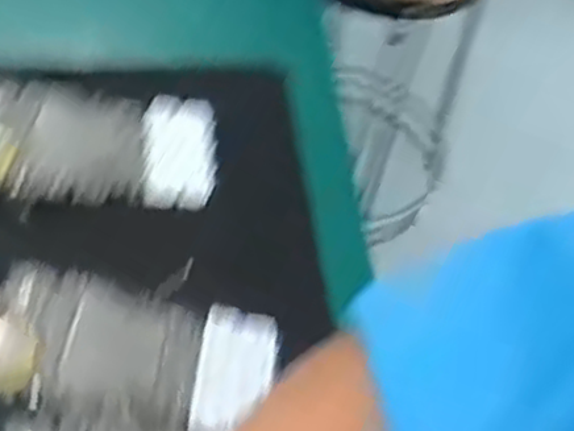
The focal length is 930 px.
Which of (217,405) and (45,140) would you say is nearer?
(217,405)

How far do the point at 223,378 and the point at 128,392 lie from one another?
0.045m

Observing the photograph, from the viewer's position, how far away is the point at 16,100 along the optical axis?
1.624ft

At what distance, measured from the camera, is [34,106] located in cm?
49.5

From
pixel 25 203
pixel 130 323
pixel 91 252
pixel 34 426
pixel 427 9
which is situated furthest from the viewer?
pixel 427 9

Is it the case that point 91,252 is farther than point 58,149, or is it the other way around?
point 91,252

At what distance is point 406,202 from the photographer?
1541mm

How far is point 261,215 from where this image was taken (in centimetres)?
69.4

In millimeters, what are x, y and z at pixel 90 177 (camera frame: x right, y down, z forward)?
(-102, -20, 479)

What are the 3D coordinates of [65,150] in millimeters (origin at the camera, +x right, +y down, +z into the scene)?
(-116, -34, 483)

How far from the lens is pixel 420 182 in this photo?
1555 millimetres

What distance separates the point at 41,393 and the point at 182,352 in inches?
2.57

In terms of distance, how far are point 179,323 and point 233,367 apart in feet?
0.107

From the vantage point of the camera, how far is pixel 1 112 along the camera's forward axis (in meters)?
0.486

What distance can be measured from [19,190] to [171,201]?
0.255 ft

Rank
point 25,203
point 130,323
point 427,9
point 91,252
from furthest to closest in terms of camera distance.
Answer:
point 427,9, point 91,252, point 25,203, point 130,323

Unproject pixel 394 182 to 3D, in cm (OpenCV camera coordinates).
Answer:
(17.6, -5.4, 154.1)

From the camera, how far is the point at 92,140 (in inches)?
19.41

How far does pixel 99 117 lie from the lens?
1.665 feet

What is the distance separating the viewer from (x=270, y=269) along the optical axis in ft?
2.335

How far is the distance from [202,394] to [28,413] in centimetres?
7.4

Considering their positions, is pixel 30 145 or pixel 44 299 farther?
pixel 30 145

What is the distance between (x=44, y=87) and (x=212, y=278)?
0.821 ft
